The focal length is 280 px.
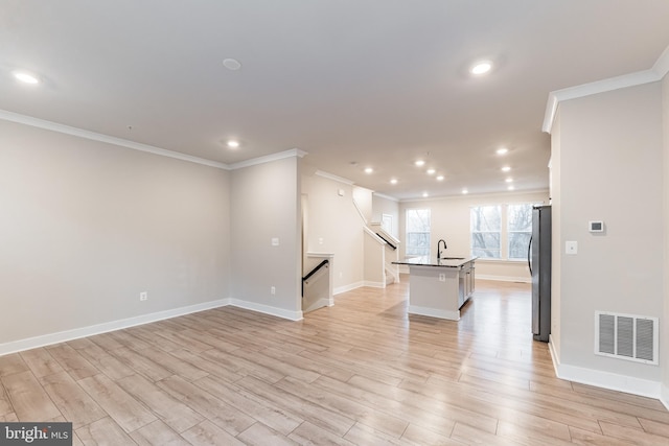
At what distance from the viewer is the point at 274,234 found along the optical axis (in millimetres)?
4883

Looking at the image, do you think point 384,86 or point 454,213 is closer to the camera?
point 384,86

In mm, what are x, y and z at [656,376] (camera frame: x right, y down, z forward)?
(2678, 1276, 2355)

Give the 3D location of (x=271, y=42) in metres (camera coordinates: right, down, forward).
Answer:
(-0.45, -1.29, 2.03)

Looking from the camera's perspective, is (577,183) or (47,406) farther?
(577,183)

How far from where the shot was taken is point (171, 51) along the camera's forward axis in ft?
7.02

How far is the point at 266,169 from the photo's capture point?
16.5ft

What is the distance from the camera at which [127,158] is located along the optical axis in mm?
4234

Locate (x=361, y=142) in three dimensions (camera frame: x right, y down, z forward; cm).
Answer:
(39, -119, 420)

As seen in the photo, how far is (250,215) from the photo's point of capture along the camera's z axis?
526 cm

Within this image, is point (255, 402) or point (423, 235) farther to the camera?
point (423, 235)

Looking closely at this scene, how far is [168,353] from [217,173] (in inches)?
129

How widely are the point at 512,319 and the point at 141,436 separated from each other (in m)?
5.06

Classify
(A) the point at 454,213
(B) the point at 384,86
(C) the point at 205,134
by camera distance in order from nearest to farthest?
1. (B) the point at 384,86
2. (C) the point at 205,134
3. (A) the point at 454,213

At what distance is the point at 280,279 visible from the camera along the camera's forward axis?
4.80 metres

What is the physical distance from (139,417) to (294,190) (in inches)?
130

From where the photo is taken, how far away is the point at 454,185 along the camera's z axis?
25.2 ft

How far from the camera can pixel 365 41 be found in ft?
6.57

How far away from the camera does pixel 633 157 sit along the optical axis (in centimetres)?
246

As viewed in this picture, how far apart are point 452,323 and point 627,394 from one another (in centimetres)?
211

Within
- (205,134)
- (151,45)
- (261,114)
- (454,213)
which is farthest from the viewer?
(454,213)

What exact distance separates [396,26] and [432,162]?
12.2ft

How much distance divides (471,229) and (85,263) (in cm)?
947
